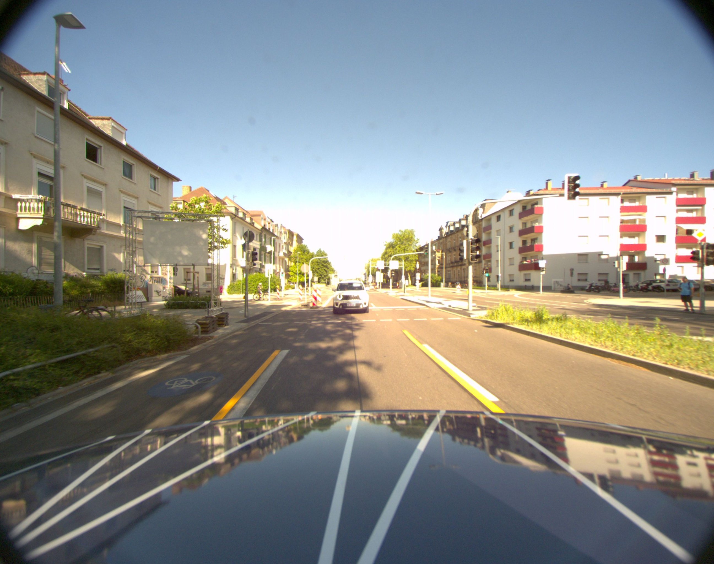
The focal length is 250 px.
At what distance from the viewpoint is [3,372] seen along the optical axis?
3904 mm

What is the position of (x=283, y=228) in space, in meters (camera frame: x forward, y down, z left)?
(64.50, -14.51, 19.30)

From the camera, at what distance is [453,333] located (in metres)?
7.99

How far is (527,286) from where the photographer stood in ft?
127

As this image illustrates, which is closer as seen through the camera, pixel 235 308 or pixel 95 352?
pixel 95 352

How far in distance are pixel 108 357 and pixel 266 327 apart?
192 inches

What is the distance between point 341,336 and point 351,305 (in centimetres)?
427

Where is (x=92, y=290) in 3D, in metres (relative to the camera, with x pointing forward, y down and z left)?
(14.54, 0.36, 15.44)

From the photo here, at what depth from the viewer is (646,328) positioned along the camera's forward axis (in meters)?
8.49

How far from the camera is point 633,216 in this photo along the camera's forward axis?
120ft

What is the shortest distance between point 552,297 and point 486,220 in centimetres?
2953

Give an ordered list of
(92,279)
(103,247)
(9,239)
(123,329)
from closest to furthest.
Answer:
(123,329), (9,239), (92,279), (103,247)

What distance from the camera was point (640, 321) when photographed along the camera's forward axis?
10.3 meters

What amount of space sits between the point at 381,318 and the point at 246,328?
567 cm

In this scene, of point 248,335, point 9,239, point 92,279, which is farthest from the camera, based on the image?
point 92,279

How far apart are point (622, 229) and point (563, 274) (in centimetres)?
1050

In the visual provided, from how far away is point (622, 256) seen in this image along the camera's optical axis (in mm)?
37384

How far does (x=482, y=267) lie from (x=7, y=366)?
5655 centimetres

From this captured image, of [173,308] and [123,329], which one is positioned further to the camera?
[173,308]

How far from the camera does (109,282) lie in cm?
1601

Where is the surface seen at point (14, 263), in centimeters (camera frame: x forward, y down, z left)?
(1244, -107, 1705)

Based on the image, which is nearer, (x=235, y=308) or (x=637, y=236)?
(x=235, y=308)

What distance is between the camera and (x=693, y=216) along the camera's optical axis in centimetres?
3686
